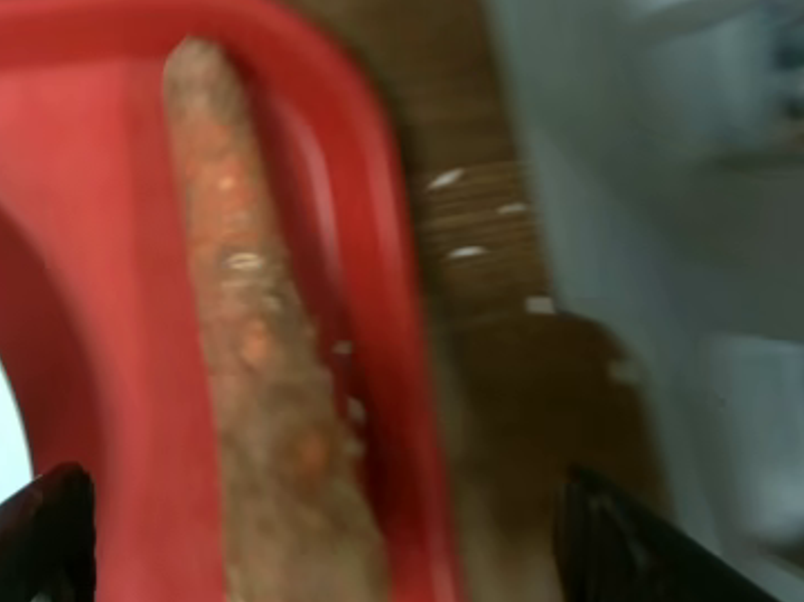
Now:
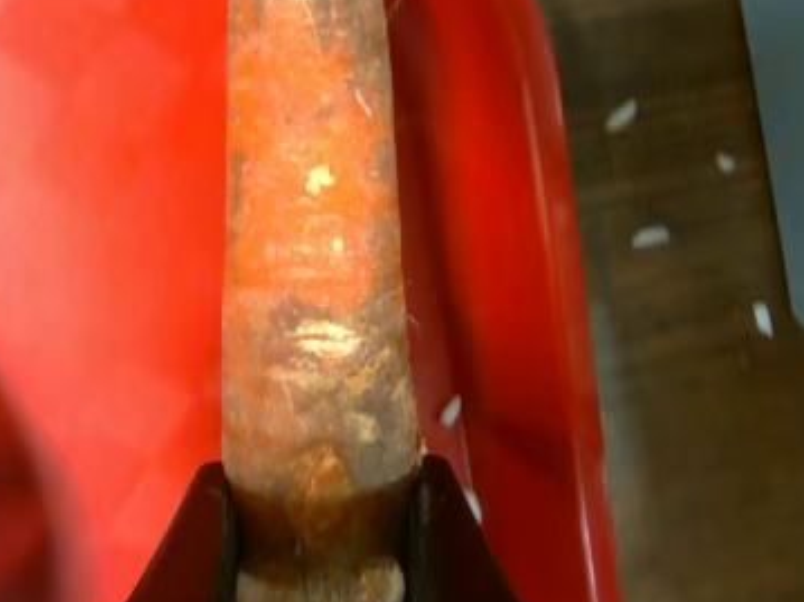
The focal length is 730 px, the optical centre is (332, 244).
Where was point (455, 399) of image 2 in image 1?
[343, 341]
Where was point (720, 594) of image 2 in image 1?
[518, 486]
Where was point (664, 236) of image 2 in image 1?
[473, 251]
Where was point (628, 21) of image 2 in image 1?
[449, 123]
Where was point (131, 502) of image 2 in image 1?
[144, 398]
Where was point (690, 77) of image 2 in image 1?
[488, 156]
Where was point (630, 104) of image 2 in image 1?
[451, 171]
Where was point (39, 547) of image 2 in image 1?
[88, 423]
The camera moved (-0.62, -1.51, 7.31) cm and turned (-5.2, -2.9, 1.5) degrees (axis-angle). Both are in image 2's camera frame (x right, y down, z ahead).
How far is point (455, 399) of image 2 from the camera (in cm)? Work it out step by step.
Match in image 1: (343, 341)
Lens distortion: small
Corrected for the turn = (343, 341) rotated by (5.2, 2.9, -1.5) degrees = (381, 274)
Parallax in y = 274 - 399 = -125 px
Pixels from centre = 274 - 244 = 30 px
Depth = (focal length × move down - pixels from centre × move ahead) / parallax = (730 × (-1.51) - 30 × 7.31) / (-125) = (-1102.3 - 219.3) / (-125) = -1321.6 / (-125) = 10.6 cm
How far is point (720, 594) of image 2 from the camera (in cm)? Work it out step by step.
Match in image 1: (518, 486)
Lens distortion: small
Corrected for the turn = (518, 486) rotated by (5.2, 2.9, -1.5) degrees = (558, 412)
Parallax in y = 412 - 594 = -182 px
Pixels from centre = 412 - 244 = 168 px
Depth = (focal length × move down - pixels from centre × move ahead) / parallax = (730 × (-1.51) - 168 × 7.31) / (-182) = (-1102.3 - 1228.08) / (-182) = -2330.38 / (-182) = 12.8 cm
